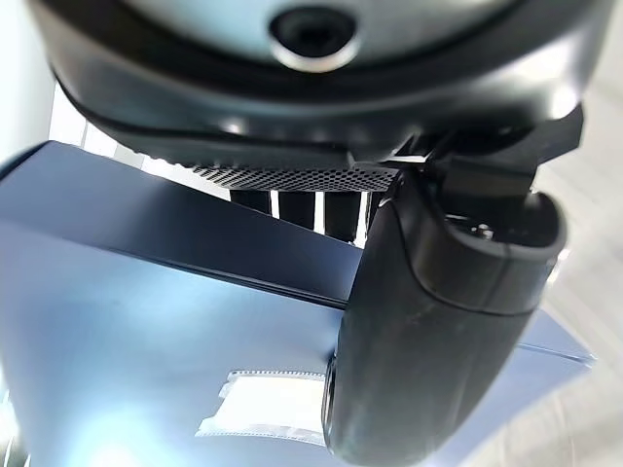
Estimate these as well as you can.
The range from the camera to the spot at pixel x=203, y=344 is 11.3 centimetres.
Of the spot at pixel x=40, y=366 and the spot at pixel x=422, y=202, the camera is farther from the spot at pixel x=40, y=366.
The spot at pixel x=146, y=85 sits 5.2 centimetres from the camera.
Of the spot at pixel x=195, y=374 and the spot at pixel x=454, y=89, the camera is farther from the spot at pixel x=195, y=374.
